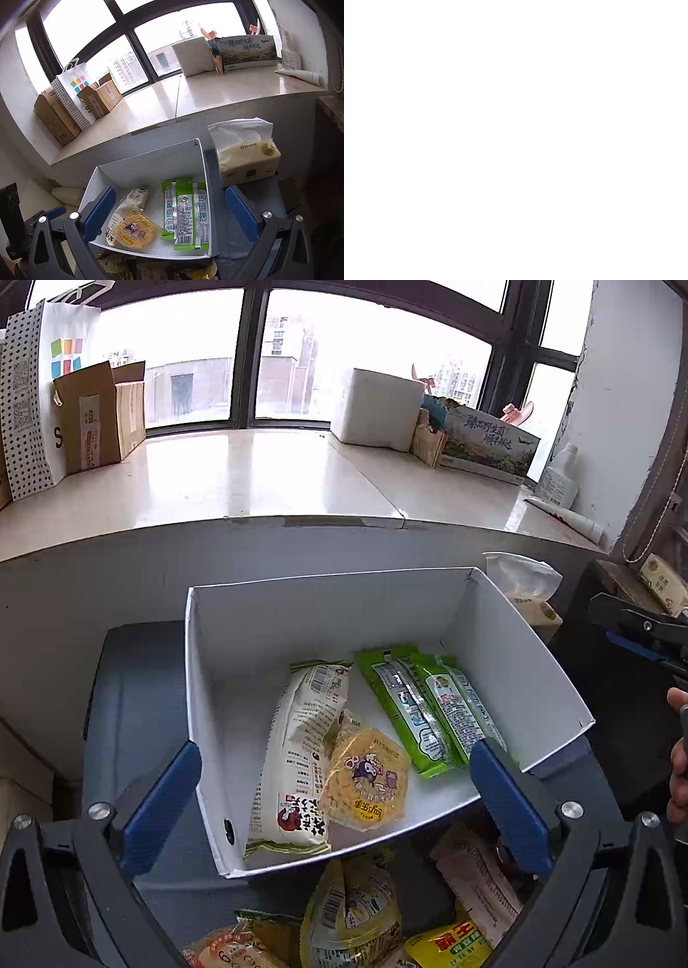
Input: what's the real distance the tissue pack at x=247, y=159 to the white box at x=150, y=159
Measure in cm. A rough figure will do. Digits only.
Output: 20
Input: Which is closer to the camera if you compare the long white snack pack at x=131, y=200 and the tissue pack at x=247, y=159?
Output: tissue pack
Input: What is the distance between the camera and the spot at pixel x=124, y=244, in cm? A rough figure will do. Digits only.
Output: 22
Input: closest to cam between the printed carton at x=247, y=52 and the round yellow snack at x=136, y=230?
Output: round yellow snack
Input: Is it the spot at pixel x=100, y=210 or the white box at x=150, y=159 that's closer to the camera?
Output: spot at pixel x=100, y=210
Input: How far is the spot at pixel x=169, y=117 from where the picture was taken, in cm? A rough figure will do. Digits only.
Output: 34
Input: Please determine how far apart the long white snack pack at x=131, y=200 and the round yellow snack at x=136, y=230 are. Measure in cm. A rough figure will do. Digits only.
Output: 8
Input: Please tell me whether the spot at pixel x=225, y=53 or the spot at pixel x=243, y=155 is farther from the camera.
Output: spot at pixel x=225, y=53
